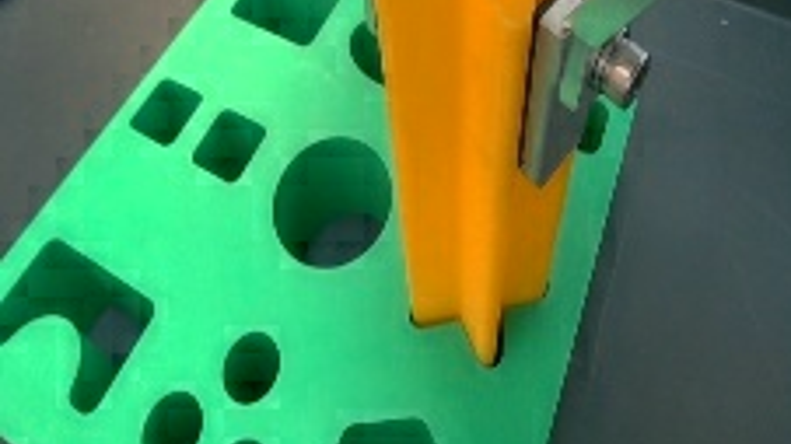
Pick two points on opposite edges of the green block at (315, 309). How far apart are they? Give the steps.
True size ~ 22.1 cm
Edges: (71, 178), (549, 435)
Size in pixels = sqrt((549 - 71)**2 + (435 - 178)**2) = 543 px
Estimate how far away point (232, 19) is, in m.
0.29
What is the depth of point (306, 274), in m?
0.22
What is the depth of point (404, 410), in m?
0.20
